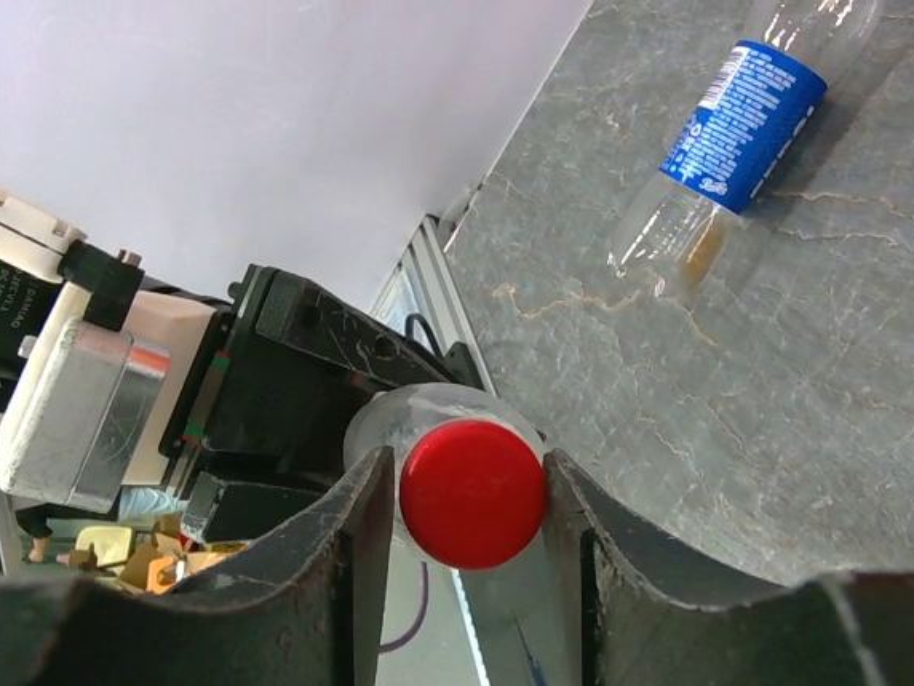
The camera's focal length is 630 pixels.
Question: From the camera, how far is the blue-labelled bottle @ (745, 120), in millimetres? No need to be exact. Format: JSON
Answer: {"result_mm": 325}

Question: How far does the blue-labelled bottle @ (745, 120) sit to either side of the jaws, in millimetres? No need to be exact. Format: JSON Positive means right.
Answer: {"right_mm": 147}

